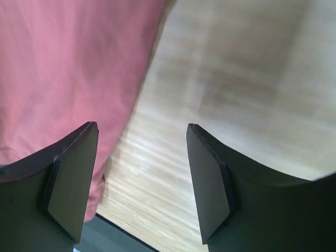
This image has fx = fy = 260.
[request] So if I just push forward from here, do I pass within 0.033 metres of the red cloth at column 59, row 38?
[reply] No
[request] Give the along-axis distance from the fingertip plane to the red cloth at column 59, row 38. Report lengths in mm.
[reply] 69 millimetres
